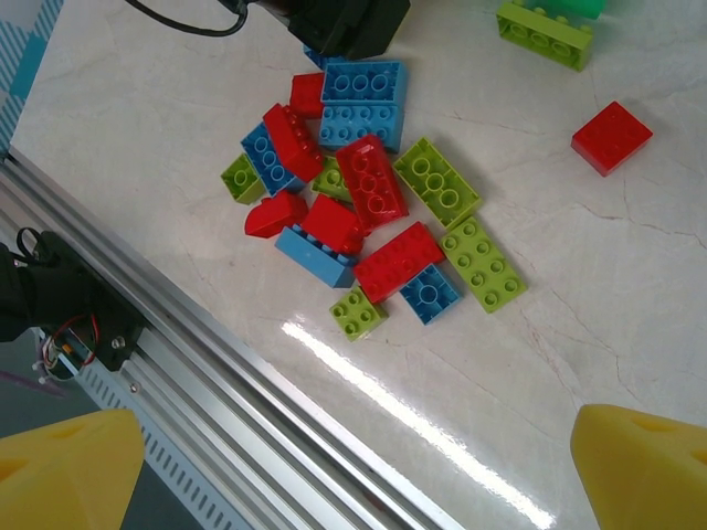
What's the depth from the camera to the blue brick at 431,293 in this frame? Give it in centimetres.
30.9 centimetres
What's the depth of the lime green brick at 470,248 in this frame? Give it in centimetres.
30.8 centimetres
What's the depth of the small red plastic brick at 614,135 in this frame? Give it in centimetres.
26.6 centimetres
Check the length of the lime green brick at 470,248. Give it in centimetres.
6.2 centimetres
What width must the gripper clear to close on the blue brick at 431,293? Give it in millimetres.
33 millimetres
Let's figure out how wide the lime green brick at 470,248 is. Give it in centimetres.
3.1 centimetres
